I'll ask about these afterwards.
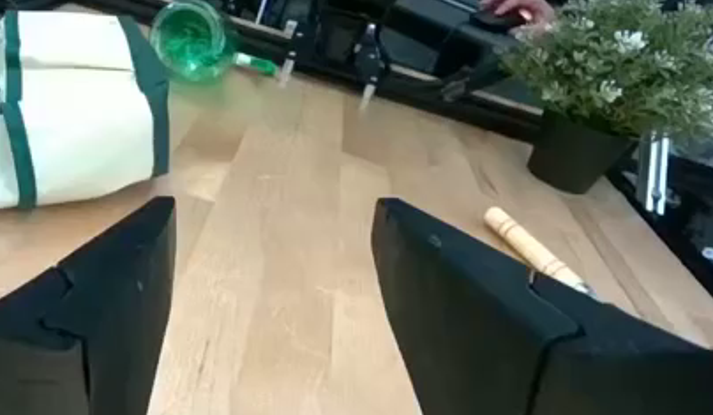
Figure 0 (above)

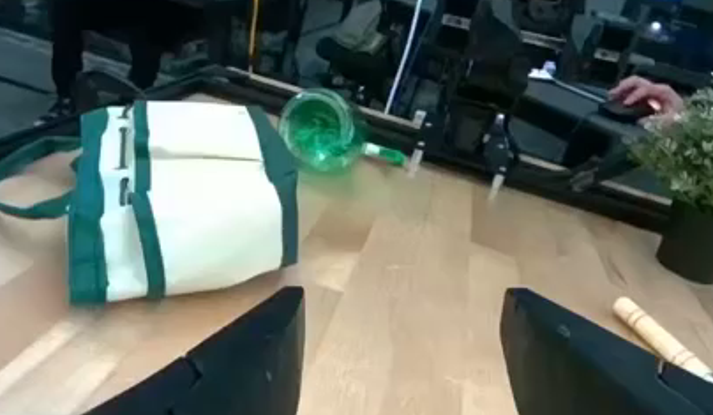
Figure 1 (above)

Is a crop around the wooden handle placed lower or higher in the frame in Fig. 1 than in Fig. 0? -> Lower.
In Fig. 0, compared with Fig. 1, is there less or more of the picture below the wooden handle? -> More.
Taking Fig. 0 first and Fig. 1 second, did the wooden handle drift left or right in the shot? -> Right.
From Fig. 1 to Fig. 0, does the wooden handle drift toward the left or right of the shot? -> Left.
